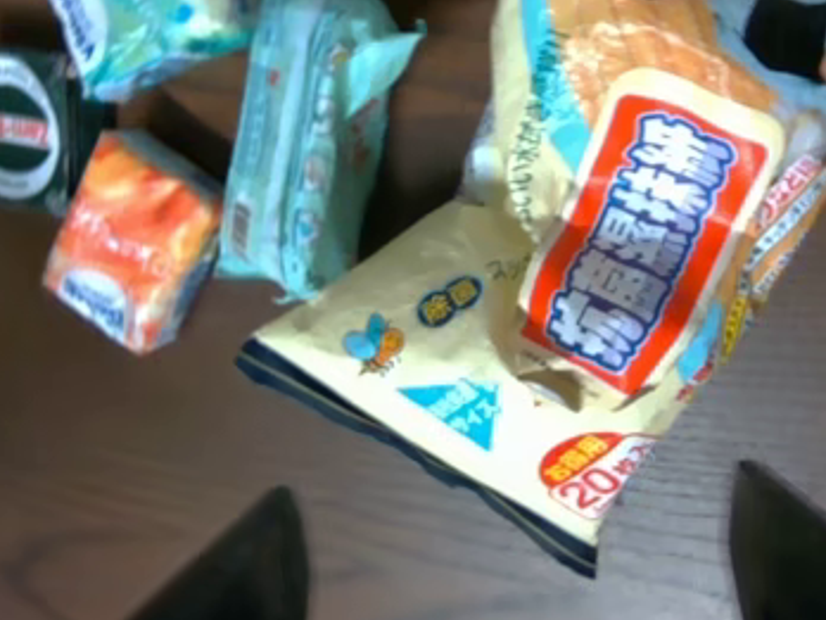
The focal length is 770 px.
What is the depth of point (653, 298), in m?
0.207
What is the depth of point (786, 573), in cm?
7.5
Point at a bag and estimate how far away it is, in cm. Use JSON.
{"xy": [722, 8], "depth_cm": 18.6}
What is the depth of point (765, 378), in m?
0.251
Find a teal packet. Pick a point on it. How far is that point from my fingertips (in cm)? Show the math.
Where the fingertips would meet: at (494, 540), depth ~ 9.5 cm
Teal packet: at (331, 51), depth ~ 22.7 cm
Forward = object depth - fingertip depth = 22.7 - 9.5 = 13.2 cm
Right of the fingertips ~ -4.8 cm
Down from the fingertips ~ -9.6 cm
Distance = sqrt(forward**2 + right**2 + down**2) = sqrt(13.2**2 + (-4.8)**2 + (-9.6)**2) = 17.0 cm
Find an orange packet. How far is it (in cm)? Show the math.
Position in the image: (131, 257)
Edge pixels: (70, 208), (206, 276)
Span in the image = sqrt((206 - 70)**2 + (276 - 208)**2) = 152 px
True span ~ 5.5 cm
Depth = focal length * true span / span in the image = 770 * 5.5 / 152 = 27.9 cm
